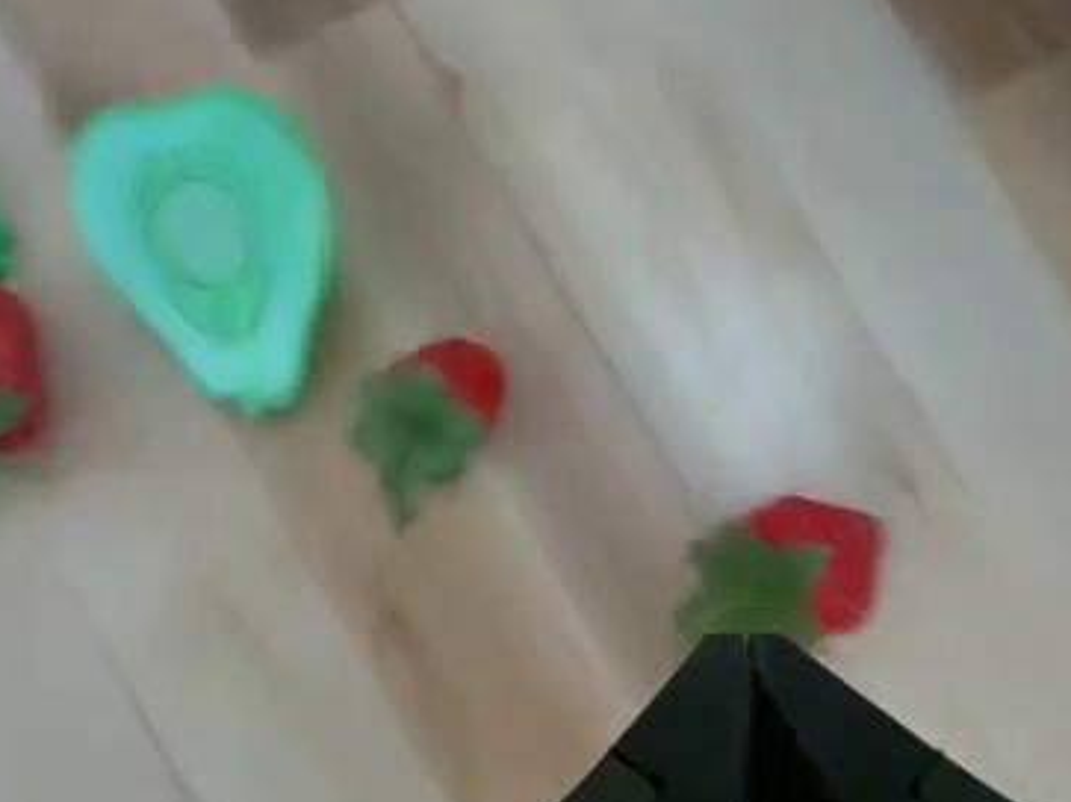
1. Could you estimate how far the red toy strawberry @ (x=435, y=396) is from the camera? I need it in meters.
Roughly 0.189 m.
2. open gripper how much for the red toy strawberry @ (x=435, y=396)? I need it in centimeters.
Roughly 2.4 cm.
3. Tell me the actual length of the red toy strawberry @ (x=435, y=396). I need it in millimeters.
Roughly 33 mm.
